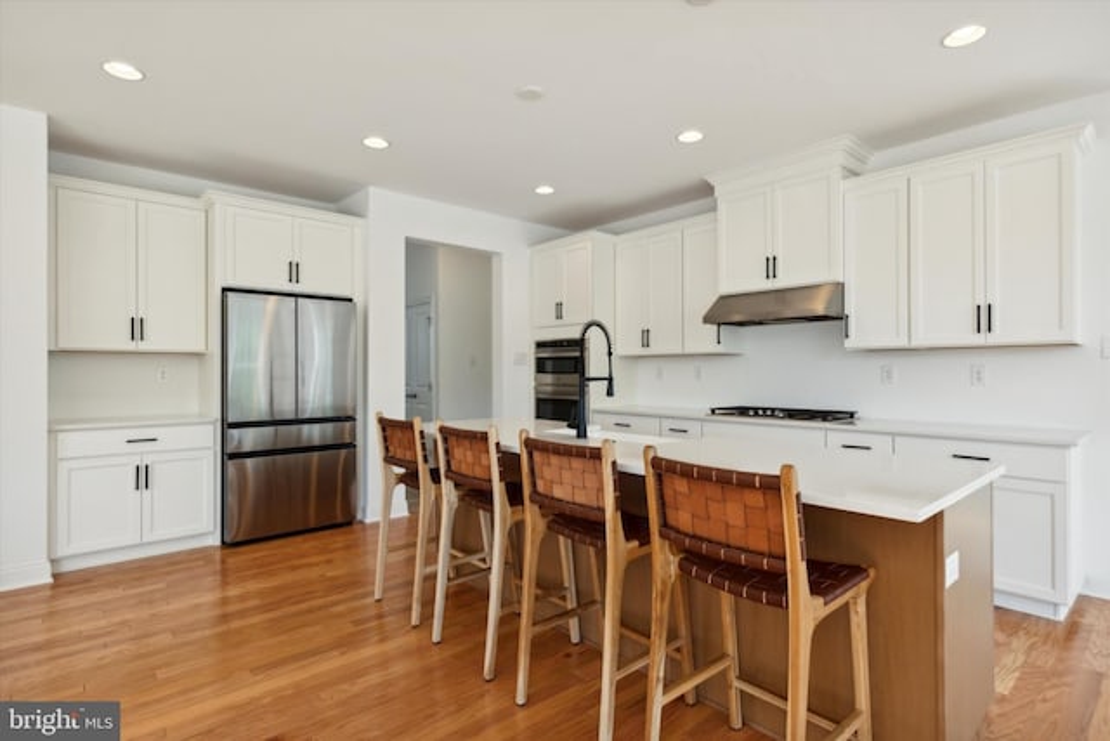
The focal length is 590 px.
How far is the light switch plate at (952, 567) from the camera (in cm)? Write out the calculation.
Edge pixels: (952, 552), (952, 586)
Physical span ≈ 9.1 cm
Span in pixels = 586 - 552 = 34 px
Depth = focal length × physical span / span in pixels = 590 × 9.1 / 34 = 157.9 cm
